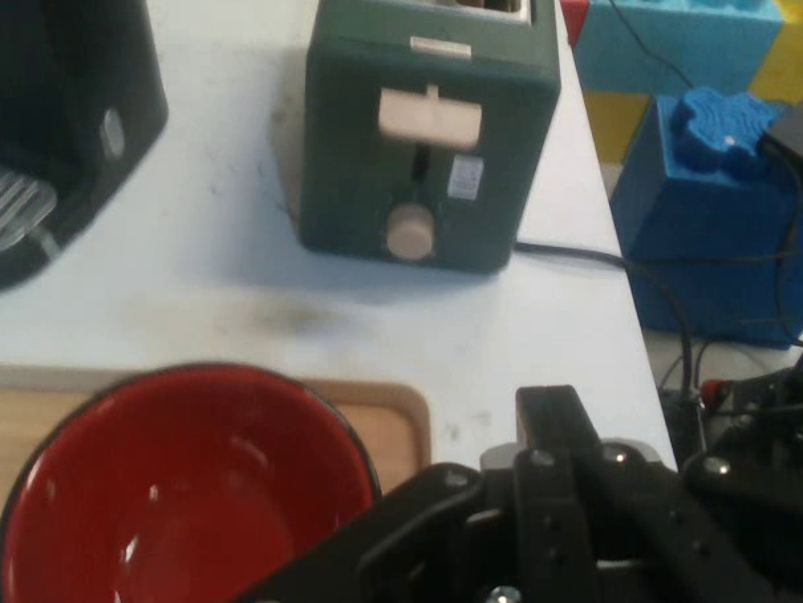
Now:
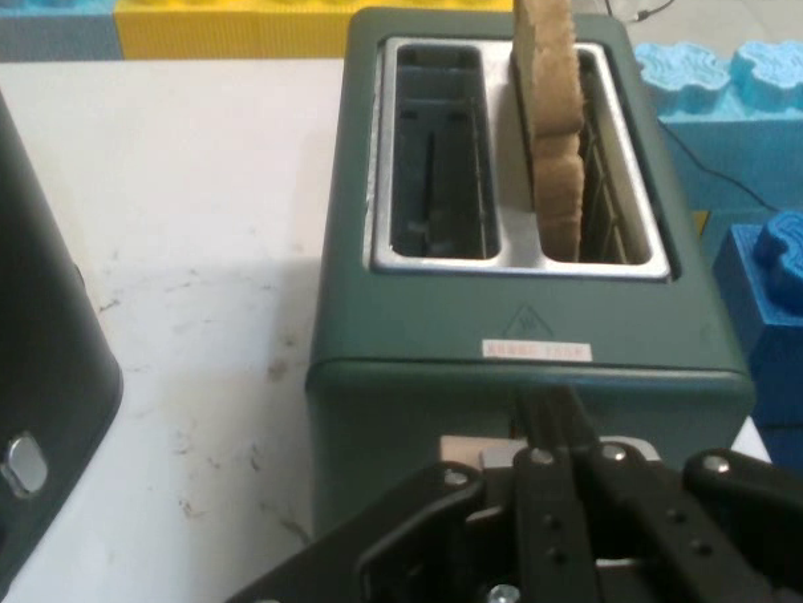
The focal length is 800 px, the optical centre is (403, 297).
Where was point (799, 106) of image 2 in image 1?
[737, 5]
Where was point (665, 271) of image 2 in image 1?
[528, 17]
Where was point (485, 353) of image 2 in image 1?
[411, 43]
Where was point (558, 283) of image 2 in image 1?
[461, 17]
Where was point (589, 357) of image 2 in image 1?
[470, 53]
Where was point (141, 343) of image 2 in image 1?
[180, 88]
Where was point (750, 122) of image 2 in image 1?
[692, 14]
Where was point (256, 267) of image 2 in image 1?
[265, 48]
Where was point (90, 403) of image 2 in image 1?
[150, 110]
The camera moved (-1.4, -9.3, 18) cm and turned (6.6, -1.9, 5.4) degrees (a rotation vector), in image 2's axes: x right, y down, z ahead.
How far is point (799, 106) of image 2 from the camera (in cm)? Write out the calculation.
Match in image 1: (737, 5)
Lens distortion: small
With the camera's turn undone = (737, 5) rotated by (-6.6, 1.9, -5.4) degrees = (731, 72)
Disparity in x = 731 - 799 = -68 px
Pixels from centre = 731 - 403 = 328 px
Depth = (focal length * move right - pixels from centre * move ahead) / disparity = (800 * (-1.4) - 328 * 18) / (-68) = (-1120 - 5904) / (-68) = -7024 / (-68) = 103.3 cm
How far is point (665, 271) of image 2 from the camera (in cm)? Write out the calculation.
Match in image 1: (528, 17)
Lens distortion: small
With the camera's turn undone = (528, 17) rotated by (-6.6, 1.9, -5.4) degrees = (529, 104)
Disparity in y = 104 - 271 = -167 px
Pixels from centre = 104 - 297 = -193 px
Depth = (focal length * move down - pixels from centre * move ahead) / disparity = (800 * (-9.3) - (-193) * 18) / (-167) = (-7440 - (-3474)) / (-167) = -3966 / (-167) = 23.7 cm
